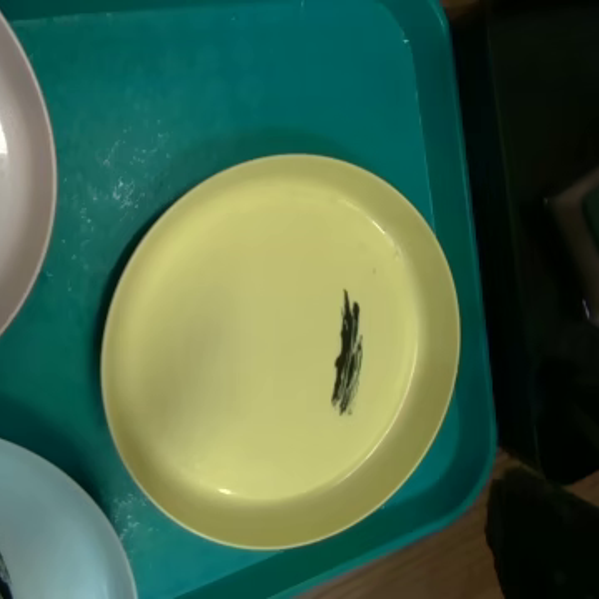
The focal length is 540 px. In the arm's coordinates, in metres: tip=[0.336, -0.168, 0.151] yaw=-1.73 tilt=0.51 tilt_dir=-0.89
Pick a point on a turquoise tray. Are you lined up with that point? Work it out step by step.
Turquoise tray: pixel (195, 85)
Spot straight below the gripper: (108, 355)
Error right in the picture ≈ 0.041 m
Error up in the picture ≈ 0.118 m
Picture right, in the arm's axes = (cos(yaw), sin(yaw)) = (cos(-1.73), sin(-1.73)) = (-0.159, -0.987)
Picture up, in the arm's axes = (-sin(yaw), cos(yaw)) = (0.987, -0.159)
Move = error right * picture right + error up * picture up = 0.041 * (-0.159, -0.987) + 0.118 * (0.987, -0.159) = (0.110, -0.059) m
Target = tip + move = (0.336, -0.168) + (0.110, -0.059) = (0.446, -0.227) m
Length of the move = sqrt(0.110^2 + (-0.059)^2) = 0.125 m
Lined up (within 0.02 m)? 0.125 >= 0.02, so no
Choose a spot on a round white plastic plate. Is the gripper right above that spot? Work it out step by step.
Round white plastic plate: pixel (44, 521)
Spot straight below the gripper: (108, 355)
Error right in the picture ≈ -0.027 m
Error up in the picture ≈ -0.071 m
Picture right, in the arm's axes = (cos(yaw), sin(yaw)) = (cos(-1.73), sin(-1.73)) = (-0.159, -0.987)
Picture up, in the arm's axes = (-sin(yaw), cos(yaw)) = (0.987, -0.159)
Move = error right * picture right + error up * picture up = -0.027 * (-0.159, -0.987) + (-0.071) * (0.987, -0.159) = (-0.066, 0.038) m
Target = tip + move = (0.336, -0.168) + (-0.066, 0.038) = (0.270, -0.130) m
Length of the move = sqrt((-0.066)^2 + 0.038^2) = 0.076 m
Lined up (within 0.02 m)? 0.076 >= 0.02, so no
